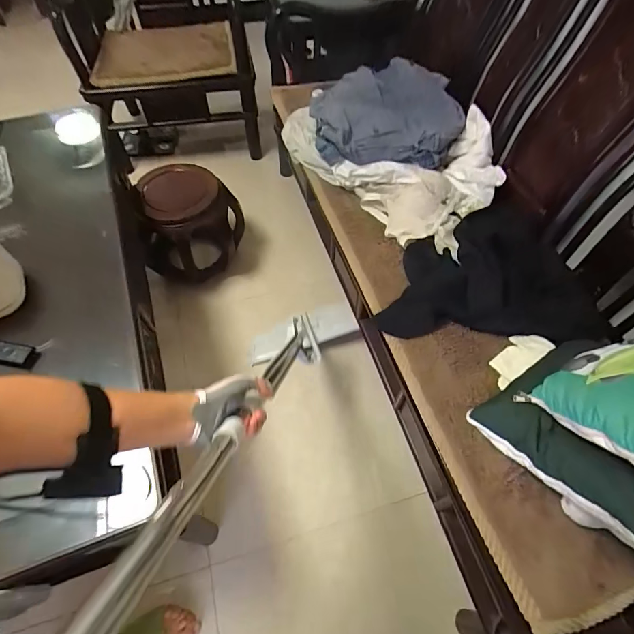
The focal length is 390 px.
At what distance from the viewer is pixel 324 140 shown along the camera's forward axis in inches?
44.35

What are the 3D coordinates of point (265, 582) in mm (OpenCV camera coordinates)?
(-135, 694, 1014)

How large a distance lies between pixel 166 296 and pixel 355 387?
80.6 cm

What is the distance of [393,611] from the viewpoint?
3.318 ft

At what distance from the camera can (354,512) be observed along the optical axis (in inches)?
42.91

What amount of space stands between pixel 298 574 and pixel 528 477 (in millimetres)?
662

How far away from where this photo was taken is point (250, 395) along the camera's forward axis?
532 millimetres

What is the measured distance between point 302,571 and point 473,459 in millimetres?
598

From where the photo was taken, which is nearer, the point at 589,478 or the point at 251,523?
the point at 589,478

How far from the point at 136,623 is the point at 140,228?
1102 millimetres

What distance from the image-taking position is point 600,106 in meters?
0.886

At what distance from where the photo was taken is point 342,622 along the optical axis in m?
1.001

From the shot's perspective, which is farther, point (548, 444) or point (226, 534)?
point (226, 534)

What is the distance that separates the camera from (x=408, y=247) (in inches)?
40.81

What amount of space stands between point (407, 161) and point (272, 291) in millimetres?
658

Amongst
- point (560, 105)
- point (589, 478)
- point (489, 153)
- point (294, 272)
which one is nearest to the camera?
point (589, 478)

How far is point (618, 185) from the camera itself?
0.867 m

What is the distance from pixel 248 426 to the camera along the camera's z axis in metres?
0.490

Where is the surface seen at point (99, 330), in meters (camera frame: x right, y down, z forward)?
(-0.480, 0.031, 0.857)

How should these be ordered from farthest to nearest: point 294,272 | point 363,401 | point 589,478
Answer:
1. point 294,272
2. point 363,401
3. point 589,478

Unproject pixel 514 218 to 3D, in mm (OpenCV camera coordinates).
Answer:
(547, -273, 1075)

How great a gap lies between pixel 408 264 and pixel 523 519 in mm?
615
